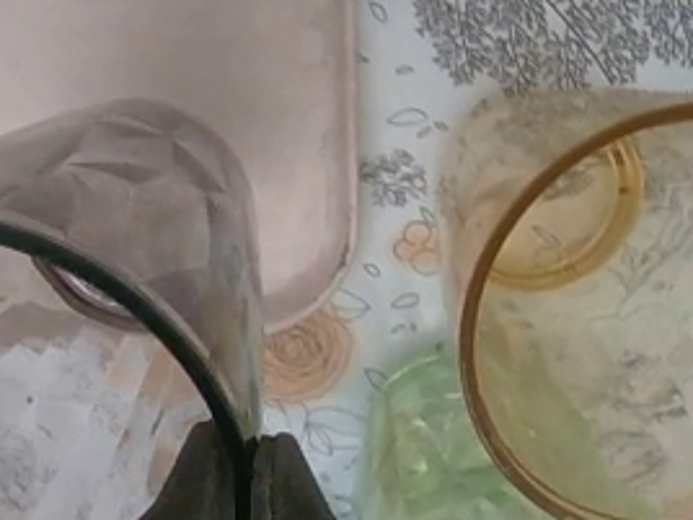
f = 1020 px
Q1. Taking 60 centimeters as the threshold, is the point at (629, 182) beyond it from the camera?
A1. No.

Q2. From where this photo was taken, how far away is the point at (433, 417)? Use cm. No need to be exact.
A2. 31 centimeters.

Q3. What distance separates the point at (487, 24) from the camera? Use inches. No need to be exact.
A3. 12 inches.

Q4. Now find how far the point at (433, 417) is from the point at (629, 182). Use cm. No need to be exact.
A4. 9 centimeters.

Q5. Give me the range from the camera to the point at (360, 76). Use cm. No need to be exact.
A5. 31 centimeters.

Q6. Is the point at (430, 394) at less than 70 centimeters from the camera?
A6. Yes.

